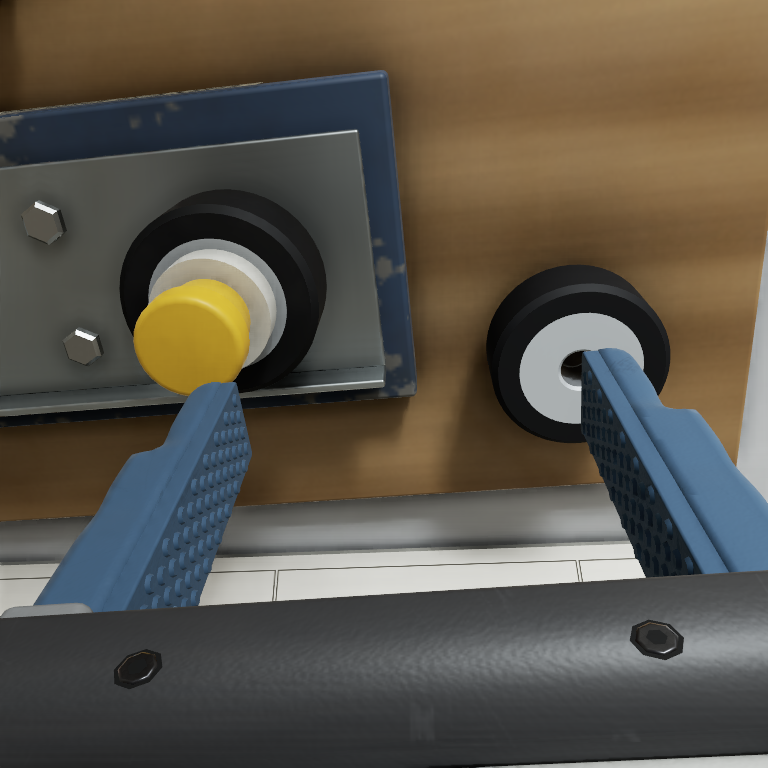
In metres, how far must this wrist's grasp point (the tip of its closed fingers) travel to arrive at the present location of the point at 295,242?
0.065

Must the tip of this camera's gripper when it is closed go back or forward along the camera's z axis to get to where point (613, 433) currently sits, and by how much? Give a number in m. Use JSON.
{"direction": "back", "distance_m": 0.033}

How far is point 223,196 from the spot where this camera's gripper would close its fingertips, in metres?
0.087

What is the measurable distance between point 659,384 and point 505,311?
5.6cm

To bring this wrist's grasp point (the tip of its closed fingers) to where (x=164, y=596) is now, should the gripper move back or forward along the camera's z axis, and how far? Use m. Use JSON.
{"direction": "back", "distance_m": 0.052}

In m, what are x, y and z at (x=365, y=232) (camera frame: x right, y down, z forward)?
(-0.006, -0.049, 0.231)

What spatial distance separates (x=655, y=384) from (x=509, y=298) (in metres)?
0.056

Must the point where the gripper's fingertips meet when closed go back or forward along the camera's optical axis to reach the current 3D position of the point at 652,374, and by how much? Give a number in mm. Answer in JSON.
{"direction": "forward", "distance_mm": 69}

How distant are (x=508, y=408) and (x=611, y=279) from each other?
2.10 inches

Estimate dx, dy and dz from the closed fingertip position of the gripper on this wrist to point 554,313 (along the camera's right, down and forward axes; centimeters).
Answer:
(4.8, -2.7, 6.1)

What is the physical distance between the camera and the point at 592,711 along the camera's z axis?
0.200ft

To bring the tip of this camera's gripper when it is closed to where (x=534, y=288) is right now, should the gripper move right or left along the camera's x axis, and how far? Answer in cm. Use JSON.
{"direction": "right", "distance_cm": 4.3}

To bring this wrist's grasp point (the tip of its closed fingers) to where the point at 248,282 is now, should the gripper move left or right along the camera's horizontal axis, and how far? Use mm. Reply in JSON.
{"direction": "left", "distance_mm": 42}

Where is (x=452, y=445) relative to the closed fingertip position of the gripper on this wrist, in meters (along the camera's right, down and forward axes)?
(0.022, 0.020, 0.124)

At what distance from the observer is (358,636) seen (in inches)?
2.81

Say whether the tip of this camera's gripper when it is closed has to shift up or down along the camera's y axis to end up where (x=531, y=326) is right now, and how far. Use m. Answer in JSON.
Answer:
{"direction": "up", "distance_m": 0.023}

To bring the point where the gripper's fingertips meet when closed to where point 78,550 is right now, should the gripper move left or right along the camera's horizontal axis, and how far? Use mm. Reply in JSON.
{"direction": "left", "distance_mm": 53}

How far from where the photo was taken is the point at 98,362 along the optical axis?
25.6 cm

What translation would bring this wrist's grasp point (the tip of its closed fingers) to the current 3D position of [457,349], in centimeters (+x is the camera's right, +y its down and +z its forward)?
(2.2, -1.8, 10.5)

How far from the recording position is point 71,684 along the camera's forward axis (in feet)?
0.230
